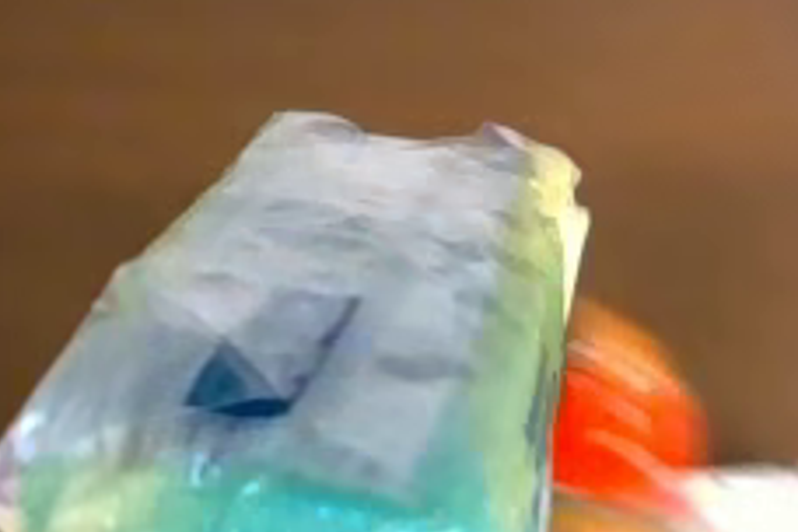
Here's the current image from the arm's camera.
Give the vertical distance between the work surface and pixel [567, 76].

Its height is 0 millimetres.

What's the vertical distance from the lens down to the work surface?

The camera is at 452 millimetres.

